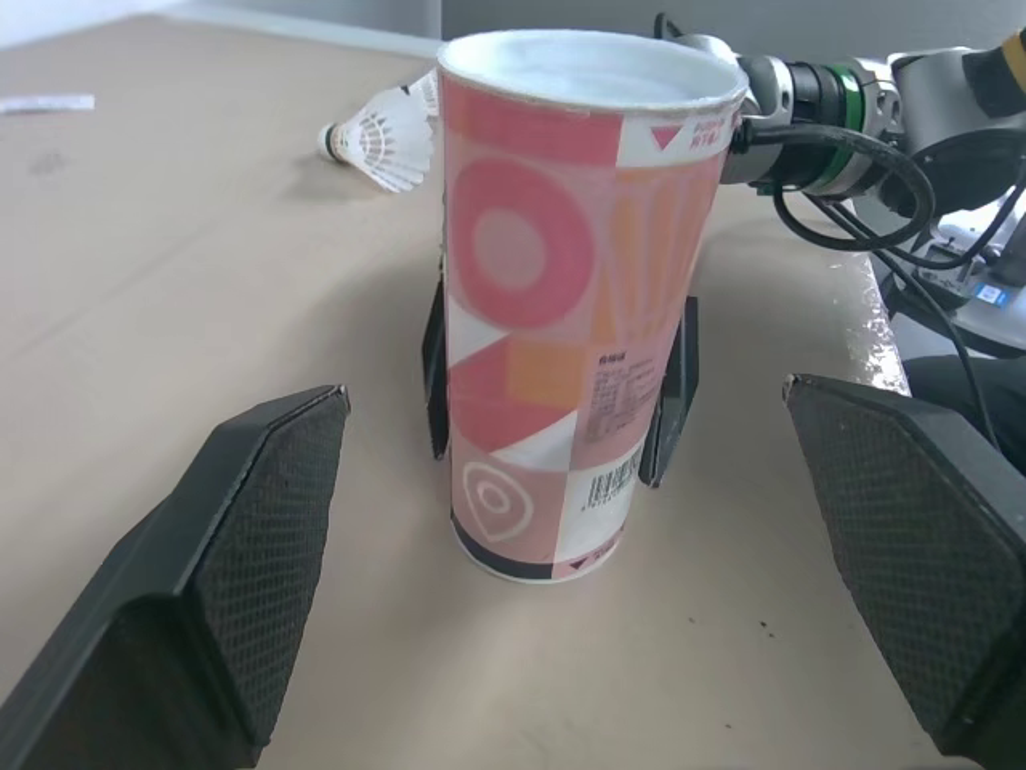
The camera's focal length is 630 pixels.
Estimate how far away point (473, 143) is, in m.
0.131
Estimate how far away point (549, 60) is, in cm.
15.4
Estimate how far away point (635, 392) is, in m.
0.165
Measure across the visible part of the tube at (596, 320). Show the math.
Actual size ≈ 15.6 cm
Endpoints: (589, 32), (603, 559)
Apparent size = sqrt((603 - 589)^2 + (559 - 32)^2) = 527 px
